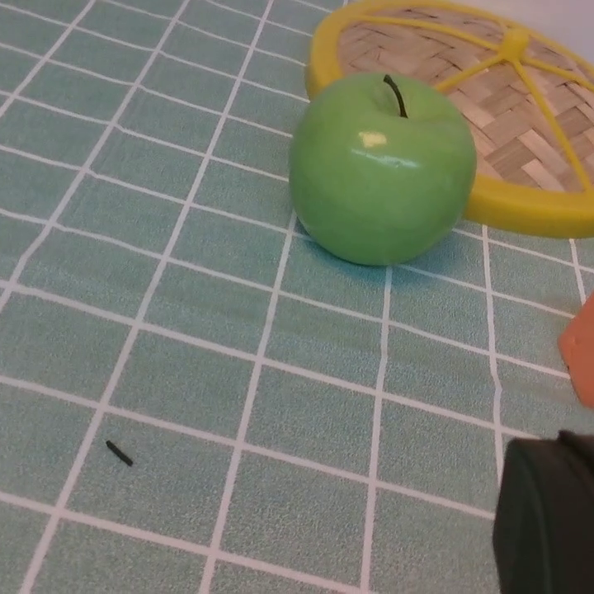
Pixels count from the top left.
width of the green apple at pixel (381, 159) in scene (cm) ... 7.8
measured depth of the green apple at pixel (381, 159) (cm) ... 29.4
